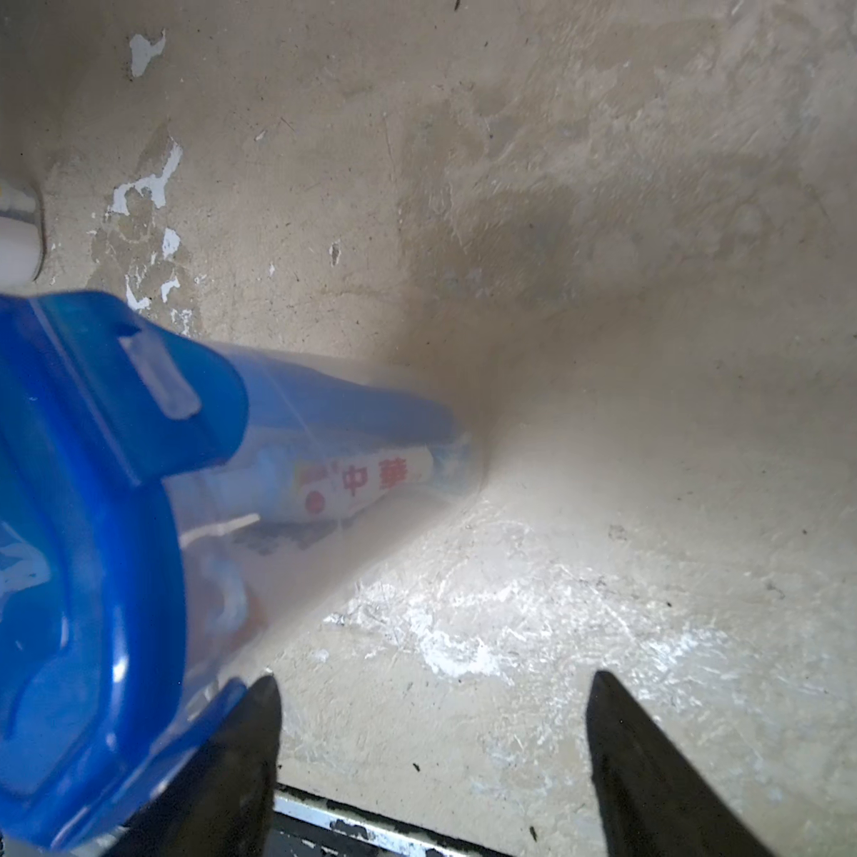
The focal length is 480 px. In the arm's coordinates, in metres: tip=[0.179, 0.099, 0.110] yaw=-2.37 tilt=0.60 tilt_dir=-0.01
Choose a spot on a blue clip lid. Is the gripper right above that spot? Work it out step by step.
Blue clip lid: pixel (55, 403)
Going straight down, the gripper lands at: (550, 552)
Offset right in the image: about -0.039 m
Offset up in the image: about 0.055 m
Image right, in the arm's axes = (cos(yaw), sin(yaw)) = (cos(-2.37), sin(-2.37)) = (-0.717, -0.697)
Image up, in the arm's axes = (-sin(yaw), cos(yaw)) = (0.697, -0.717)
Move = offset right * image right + offset up * image up = -0.039 * (-0.717, -0.697) + 0.055 * (0.697, -0.717) = (0.066, -0.012) m
Goal = tip + move = (0.179, 0.099) + (0.066, -0.012) = (0.245, 0.087) m
Length of the move = sqrt(0.066^2 + (-0.012)^2) = 0.067 m
Lined up (within 0.02 m)? 0.067 >= 0.02, so no
